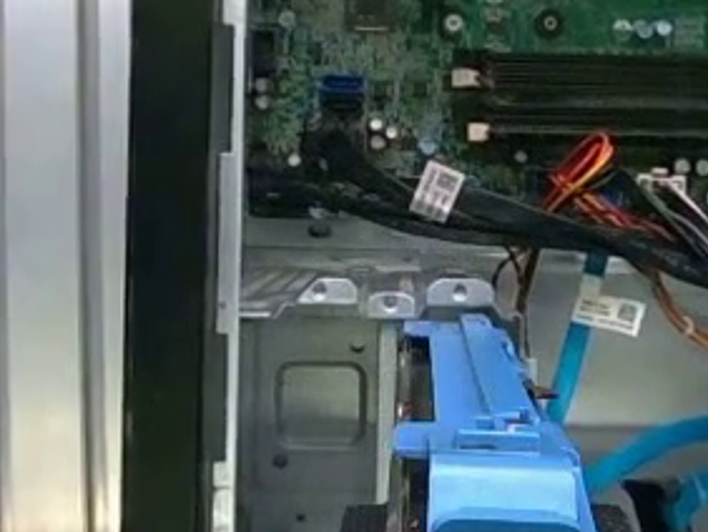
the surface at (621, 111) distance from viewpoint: 38.1cm
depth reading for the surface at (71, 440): 42.9cm
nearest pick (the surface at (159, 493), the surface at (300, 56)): the surface at (159, 493)
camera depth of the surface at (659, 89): 38.1cm
